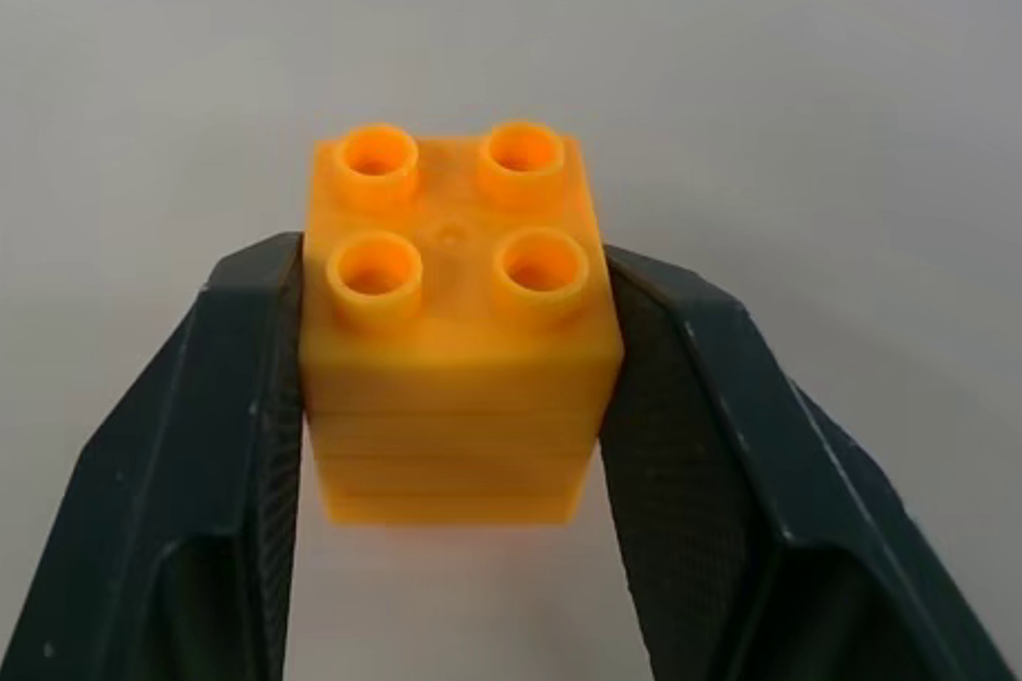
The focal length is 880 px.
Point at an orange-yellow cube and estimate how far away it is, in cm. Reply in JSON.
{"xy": [453, 326], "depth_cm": 8.4}
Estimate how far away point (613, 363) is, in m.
0.081
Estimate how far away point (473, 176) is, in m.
0.097
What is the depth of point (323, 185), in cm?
9.7
